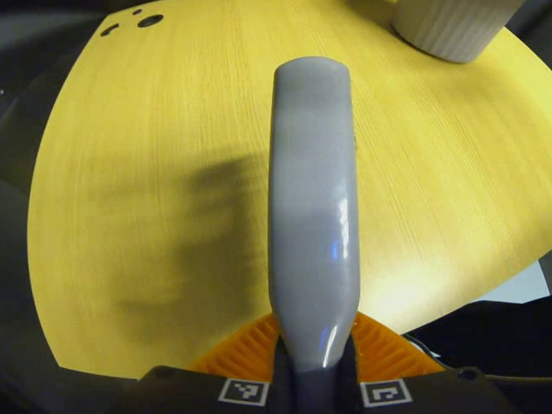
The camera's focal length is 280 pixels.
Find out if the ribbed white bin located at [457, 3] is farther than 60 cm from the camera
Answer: no
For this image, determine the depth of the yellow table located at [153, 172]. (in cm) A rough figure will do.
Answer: 27
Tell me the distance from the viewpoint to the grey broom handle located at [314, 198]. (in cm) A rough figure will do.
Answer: 11
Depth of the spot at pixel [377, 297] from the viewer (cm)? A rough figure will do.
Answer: 23
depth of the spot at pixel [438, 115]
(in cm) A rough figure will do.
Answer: 30
